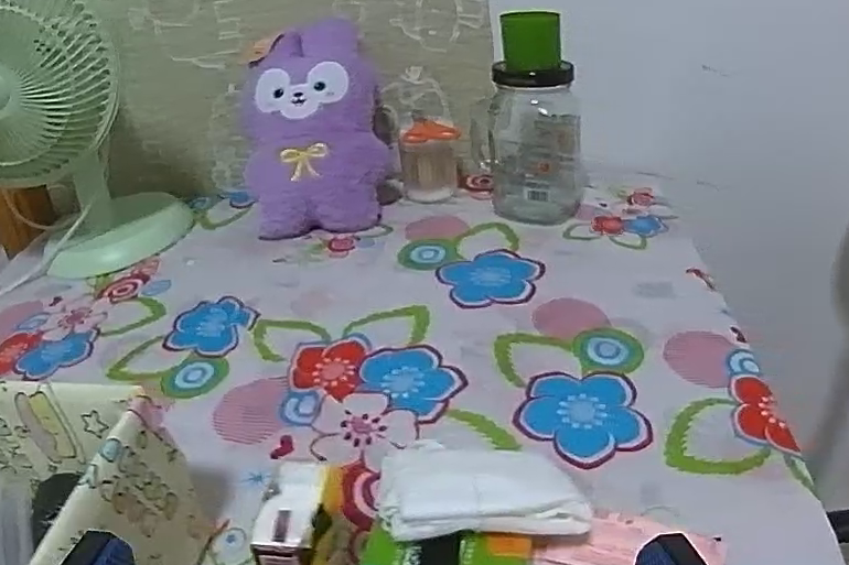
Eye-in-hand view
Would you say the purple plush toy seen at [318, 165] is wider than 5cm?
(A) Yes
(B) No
A

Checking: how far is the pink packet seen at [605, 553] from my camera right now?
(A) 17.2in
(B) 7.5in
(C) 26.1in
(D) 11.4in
D

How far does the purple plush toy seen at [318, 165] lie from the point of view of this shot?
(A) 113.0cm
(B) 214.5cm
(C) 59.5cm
C

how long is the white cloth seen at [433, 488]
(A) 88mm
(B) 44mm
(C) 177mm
A

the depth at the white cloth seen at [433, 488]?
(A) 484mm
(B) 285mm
B

